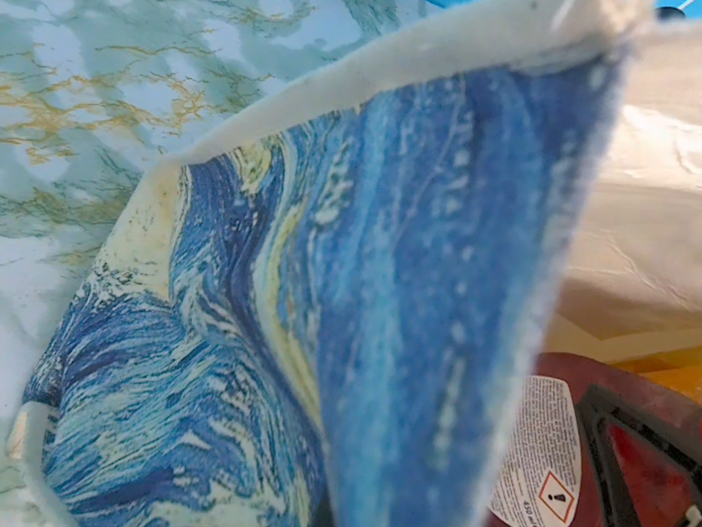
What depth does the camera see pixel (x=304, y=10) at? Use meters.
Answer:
Around 0.417 m
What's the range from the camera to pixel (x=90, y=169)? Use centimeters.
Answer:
Around 30.7 cm
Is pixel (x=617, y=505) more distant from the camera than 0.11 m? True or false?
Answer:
True
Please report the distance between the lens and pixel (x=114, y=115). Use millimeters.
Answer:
Around 321 mm
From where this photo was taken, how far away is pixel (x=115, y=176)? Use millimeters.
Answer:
Around 314 mm
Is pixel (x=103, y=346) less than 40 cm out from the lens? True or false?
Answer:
True
